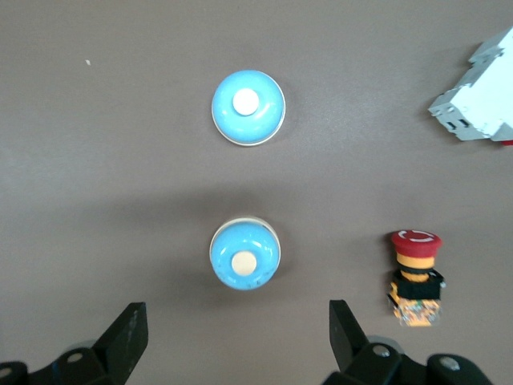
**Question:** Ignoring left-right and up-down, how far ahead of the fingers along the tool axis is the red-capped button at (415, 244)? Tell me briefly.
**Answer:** It's 9.0 cm.

